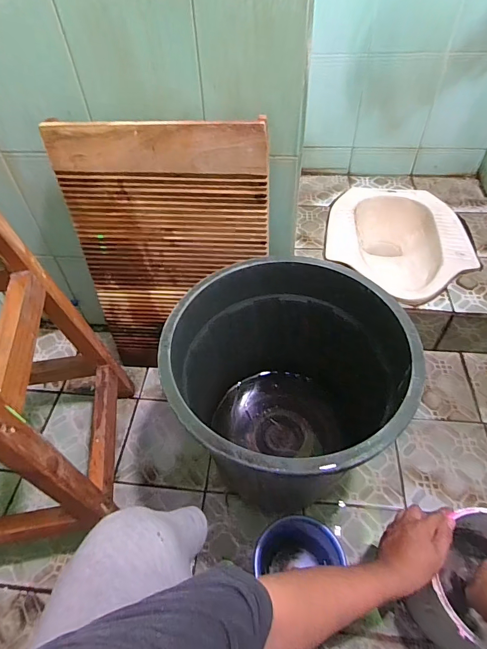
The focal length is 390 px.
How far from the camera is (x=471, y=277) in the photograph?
3.166 ft

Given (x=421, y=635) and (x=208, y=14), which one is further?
(x=421, y=635)

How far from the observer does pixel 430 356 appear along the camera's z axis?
3.298ft

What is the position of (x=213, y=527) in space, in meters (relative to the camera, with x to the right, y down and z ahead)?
(-0.061, 0.419, 0.799)

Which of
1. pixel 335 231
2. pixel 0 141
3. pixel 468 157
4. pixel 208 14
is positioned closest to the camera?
pixel 208 14

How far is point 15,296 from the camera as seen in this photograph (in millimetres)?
543

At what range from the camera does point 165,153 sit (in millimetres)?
632

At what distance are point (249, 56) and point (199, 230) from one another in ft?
0.940

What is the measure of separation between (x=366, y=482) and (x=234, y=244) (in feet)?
1.857

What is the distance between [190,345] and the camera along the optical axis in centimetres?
68.6

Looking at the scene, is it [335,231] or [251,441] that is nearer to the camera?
[251,441]

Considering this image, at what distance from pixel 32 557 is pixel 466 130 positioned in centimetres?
156.8

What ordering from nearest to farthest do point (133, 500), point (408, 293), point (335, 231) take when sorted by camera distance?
point (133, 500)
point (408, 293)
point (335, 231)

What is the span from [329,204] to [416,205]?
257mm

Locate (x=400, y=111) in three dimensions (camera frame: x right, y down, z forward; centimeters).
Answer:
(46.9, -63.7, 116.0)

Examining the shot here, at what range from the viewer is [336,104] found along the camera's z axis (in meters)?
1.168

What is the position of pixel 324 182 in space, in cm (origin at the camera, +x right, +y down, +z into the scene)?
(26.5, -46.9, 127.7)

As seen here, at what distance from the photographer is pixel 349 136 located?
3.989 feet

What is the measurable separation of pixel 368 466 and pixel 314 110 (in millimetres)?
1026

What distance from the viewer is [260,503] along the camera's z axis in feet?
2.655

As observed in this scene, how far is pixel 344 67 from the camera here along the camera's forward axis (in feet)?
3.602

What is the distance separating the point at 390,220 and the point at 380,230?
0.134ft

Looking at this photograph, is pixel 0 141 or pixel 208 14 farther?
pixel 0 141
